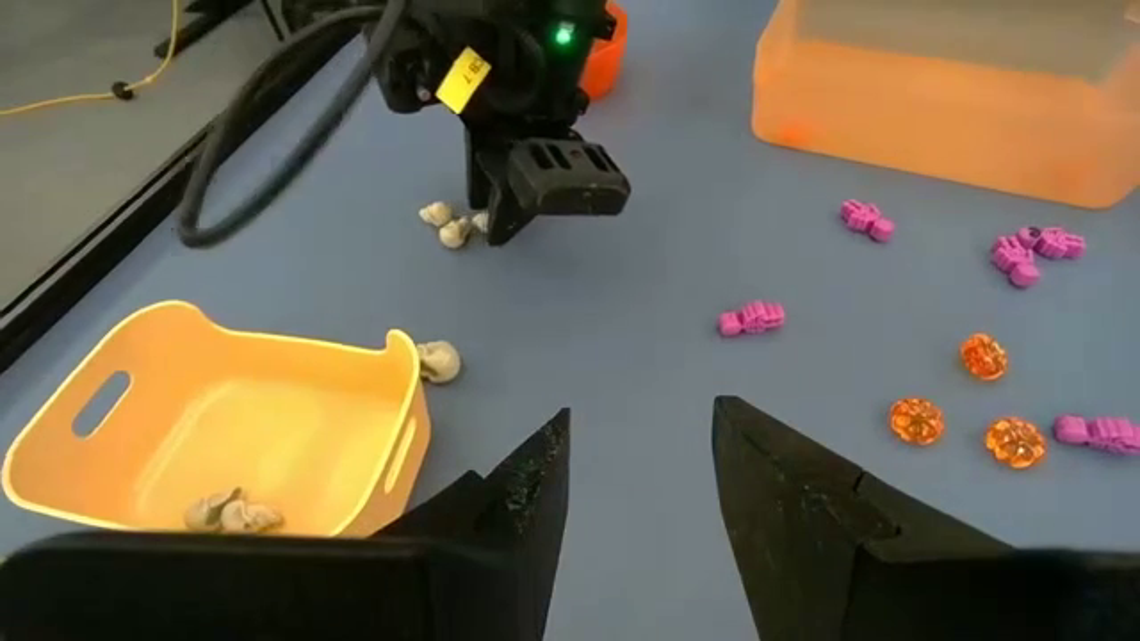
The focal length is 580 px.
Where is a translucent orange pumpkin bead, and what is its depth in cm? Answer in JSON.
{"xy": [916, 415], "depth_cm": 27.8}
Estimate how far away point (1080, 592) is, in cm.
3.5
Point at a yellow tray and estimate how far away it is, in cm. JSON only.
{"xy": [282, 417], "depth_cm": 29.8}
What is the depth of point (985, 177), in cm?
37.8
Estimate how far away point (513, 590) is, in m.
0.06
